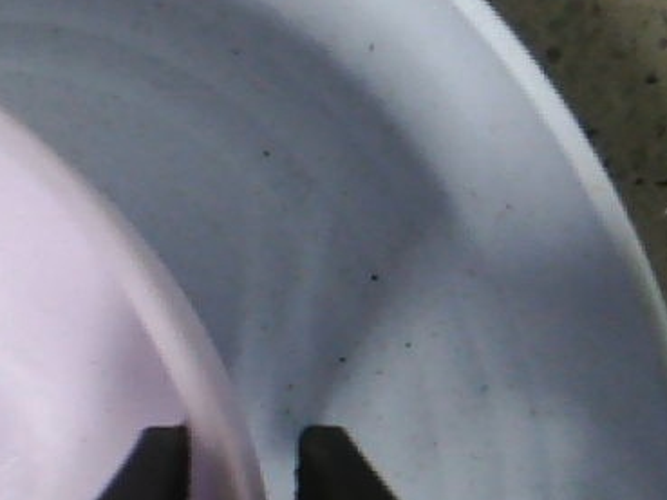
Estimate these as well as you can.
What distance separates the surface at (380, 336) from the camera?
133 mm

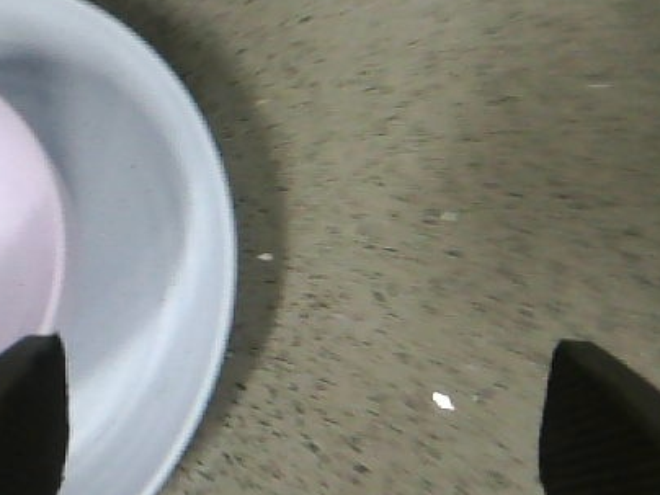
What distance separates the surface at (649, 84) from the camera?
289 mm

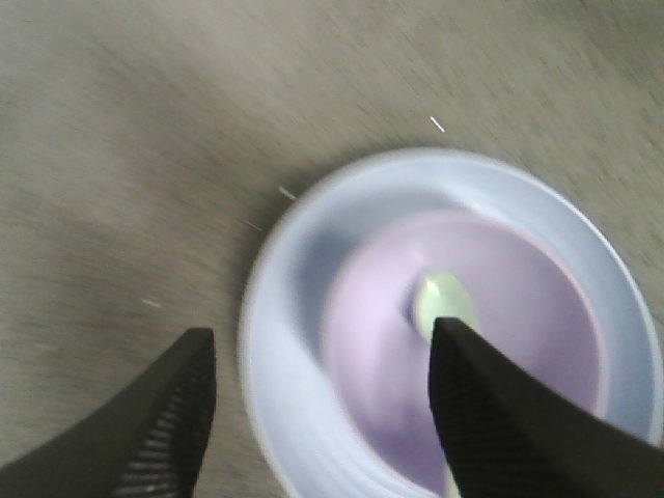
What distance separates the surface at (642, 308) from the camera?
281 mm

